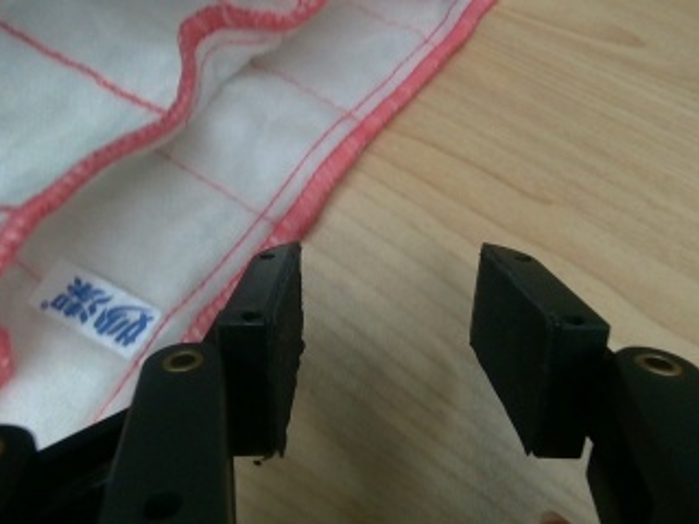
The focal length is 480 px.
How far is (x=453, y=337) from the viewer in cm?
12.0

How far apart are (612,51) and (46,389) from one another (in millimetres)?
212

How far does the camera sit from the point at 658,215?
14.5 centimetres

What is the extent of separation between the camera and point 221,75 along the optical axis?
0.497 ft

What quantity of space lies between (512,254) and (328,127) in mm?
78

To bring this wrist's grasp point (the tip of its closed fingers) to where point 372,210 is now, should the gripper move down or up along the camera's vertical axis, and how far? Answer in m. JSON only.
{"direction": "up", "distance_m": 0.023}

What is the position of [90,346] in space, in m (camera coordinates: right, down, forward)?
(-0.061, 0.020, 0.110)

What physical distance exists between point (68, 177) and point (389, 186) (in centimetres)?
8.9

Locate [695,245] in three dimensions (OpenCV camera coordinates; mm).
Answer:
(102, -5, 141)

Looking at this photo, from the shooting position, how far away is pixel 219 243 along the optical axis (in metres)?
0.12

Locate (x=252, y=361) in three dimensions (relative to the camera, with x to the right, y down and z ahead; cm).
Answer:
(-1.5, 1.5, 7.1)

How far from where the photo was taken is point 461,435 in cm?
10.9

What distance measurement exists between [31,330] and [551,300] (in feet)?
0.37

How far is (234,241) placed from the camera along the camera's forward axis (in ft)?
0.41

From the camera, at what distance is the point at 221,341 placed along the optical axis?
71mm

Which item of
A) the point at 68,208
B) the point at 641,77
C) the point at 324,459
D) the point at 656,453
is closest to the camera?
the point at 656,453

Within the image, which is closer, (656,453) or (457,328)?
(656,453)

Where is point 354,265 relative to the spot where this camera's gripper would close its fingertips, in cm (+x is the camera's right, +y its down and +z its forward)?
(-0.6, -0.8, 1.4)

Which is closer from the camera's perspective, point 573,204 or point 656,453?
point 656,453

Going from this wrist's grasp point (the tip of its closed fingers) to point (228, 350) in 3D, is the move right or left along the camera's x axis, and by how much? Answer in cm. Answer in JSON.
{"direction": "left", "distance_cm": 2.5}

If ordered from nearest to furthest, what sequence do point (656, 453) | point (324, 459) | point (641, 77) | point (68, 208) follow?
1. point (656, 453)
2. point (324, 459)
3. point (68, 208)
4. point (641, 77)

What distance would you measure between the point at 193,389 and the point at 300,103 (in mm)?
110

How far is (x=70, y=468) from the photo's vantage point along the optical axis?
6.2cm

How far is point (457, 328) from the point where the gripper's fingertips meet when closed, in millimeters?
24

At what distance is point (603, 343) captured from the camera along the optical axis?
0.225 ft
